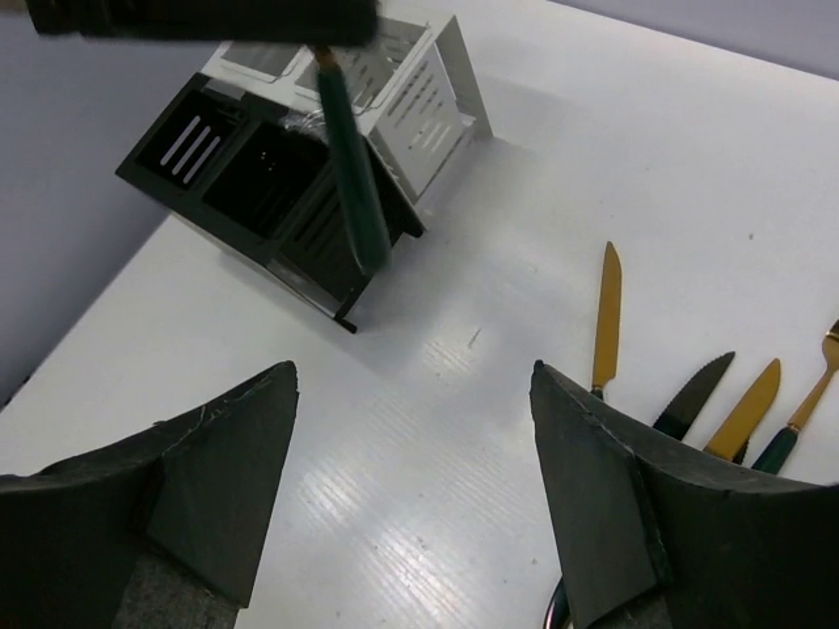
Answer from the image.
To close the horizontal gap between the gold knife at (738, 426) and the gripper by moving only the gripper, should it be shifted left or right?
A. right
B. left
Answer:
A.
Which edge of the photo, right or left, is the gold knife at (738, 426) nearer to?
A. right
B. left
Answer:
A.
